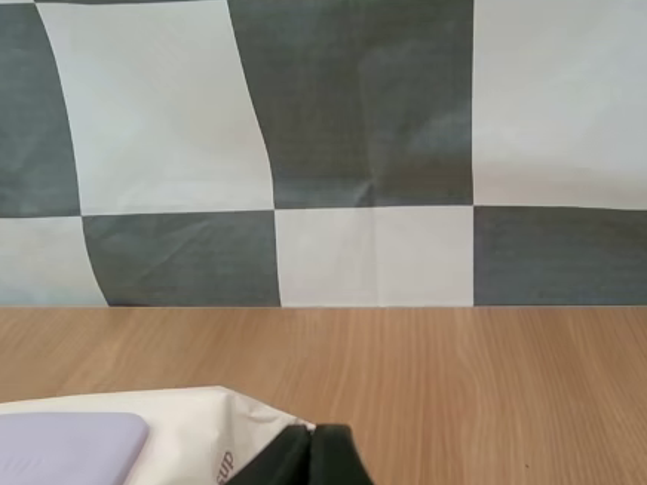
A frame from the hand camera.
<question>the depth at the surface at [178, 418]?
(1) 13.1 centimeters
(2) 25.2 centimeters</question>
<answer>2</answer>
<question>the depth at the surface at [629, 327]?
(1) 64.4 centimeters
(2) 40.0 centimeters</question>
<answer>2</answer>
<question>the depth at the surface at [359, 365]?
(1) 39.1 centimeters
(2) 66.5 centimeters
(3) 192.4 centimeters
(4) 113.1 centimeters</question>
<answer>1</answer>
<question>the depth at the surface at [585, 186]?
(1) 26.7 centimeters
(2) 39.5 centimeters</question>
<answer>2</answer>
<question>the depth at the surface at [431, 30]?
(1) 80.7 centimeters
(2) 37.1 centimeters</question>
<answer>2</answer>
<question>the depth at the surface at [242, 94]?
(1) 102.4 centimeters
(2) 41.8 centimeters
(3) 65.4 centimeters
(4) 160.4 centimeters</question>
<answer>2</answer>
